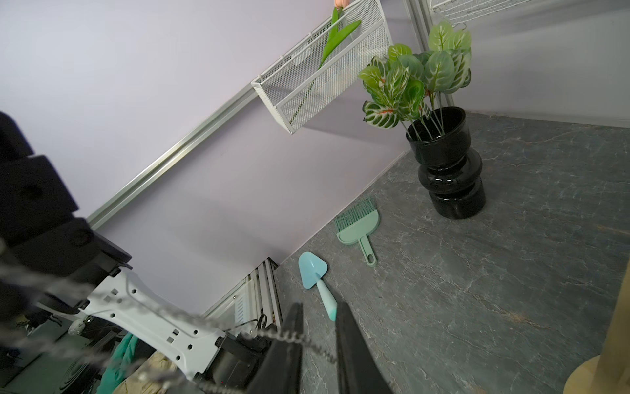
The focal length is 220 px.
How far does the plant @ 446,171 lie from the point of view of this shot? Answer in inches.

14.8in

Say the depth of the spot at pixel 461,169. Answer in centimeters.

37.3cm

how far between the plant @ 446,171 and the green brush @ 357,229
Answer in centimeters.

24.1cm

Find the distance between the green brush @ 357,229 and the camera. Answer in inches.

21.6in

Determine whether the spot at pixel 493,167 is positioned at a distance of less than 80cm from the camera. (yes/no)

Yes

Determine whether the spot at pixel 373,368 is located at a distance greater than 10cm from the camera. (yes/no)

No

